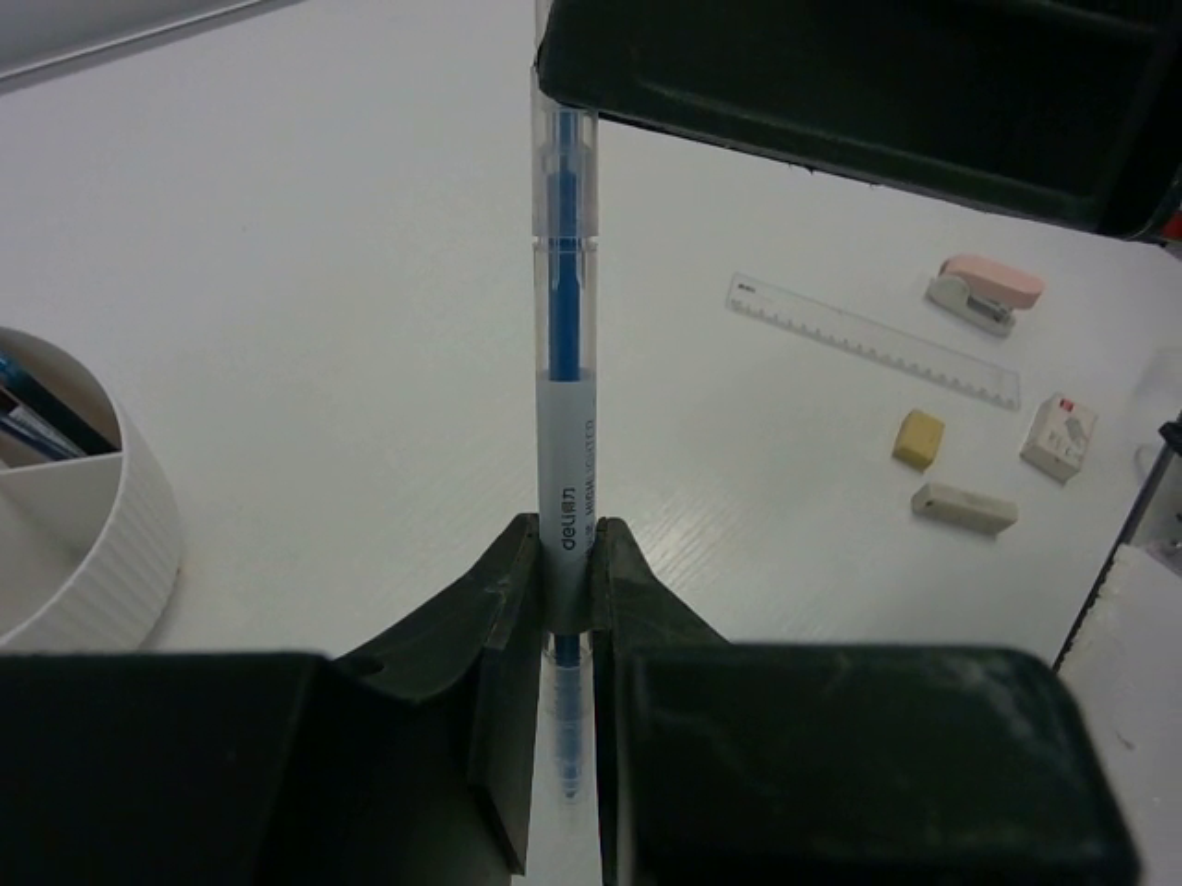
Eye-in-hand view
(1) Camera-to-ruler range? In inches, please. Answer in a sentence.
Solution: I'd estimate 19.1 inches.
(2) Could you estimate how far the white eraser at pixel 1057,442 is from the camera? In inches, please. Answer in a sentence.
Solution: I'd say 17.6 inches.
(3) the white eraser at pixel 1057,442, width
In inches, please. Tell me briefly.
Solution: Around 1.3 inches, I'd say.
